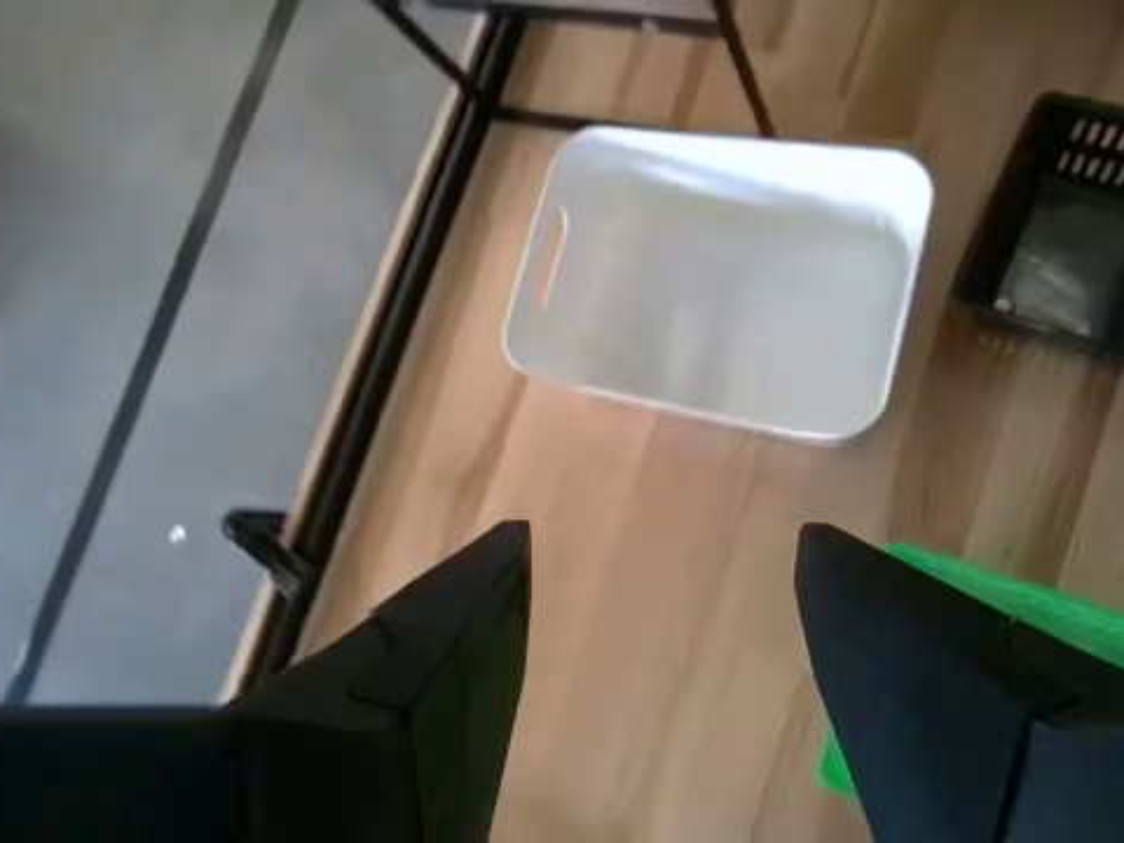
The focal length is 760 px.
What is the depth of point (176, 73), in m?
2.016
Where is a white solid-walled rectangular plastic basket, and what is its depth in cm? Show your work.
Pixel: (710, 303)
Edge pixels: (534, 226), (906, 308)
Span in the image = √((906 - 534)² + (308 - 226)²) = 381 px
Actual span ≈ 21.1 cm
Depth = focal length · actual span / span in the image = 760 · 21.1 / 381 = 42.1 cm
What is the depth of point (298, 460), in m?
1.646
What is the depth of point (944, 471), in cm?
39.5
